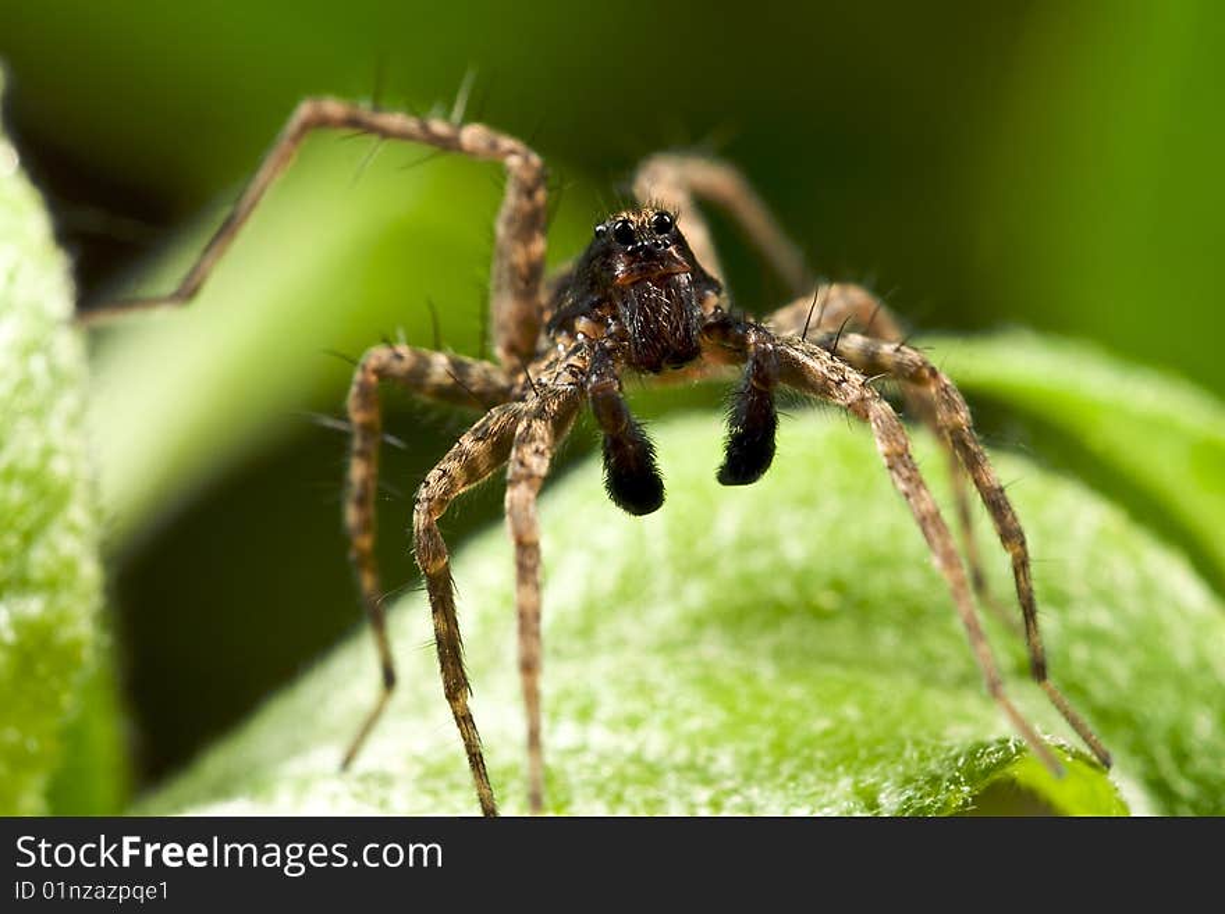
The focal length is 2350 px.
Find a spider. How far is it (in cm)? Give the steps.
Position in the image: (611, 341)
Edges: (89, 313), (1015, 515)
Size in pixels = sqrt((1015 - 89)**2 + (515 - 313)**2) = 948 px
Physical size ~ 1.3 cm
Distance = focal length * physical size / size in pixels = 2350 * 1.3 / 948 = 3.2 cm
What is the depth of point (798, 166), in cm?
4.7
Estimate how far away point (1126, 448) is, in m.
0.03
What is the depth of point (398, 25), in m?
0.05
